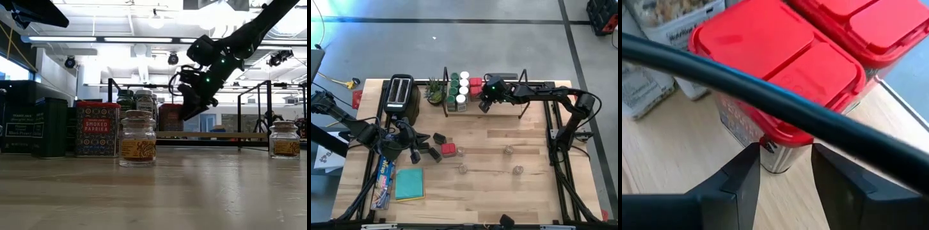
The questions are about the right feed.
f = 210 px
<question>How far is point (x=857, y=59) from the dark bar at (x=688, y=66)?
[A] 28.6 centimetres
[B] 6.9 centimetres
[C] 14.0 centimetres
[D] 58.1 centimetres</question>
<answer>B</answer>
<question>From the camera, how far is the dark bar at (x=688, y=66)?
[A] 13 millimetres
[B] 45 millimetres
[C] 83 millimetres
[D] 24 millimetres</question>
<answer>B</answer>
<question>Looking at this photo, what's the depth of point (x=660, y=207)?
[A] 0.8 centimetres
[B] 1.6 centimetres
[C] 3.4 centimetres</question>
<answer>C</answer>
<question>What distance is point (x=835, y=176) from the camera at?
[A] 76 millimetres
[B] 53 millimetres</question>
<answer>A</answer>
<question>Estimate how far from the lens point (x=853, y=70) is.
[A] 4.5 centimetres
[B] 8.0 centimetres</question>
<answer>B</answer>
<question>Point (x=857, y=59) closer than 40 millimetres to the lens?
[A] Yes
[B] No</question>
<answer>B</answer>
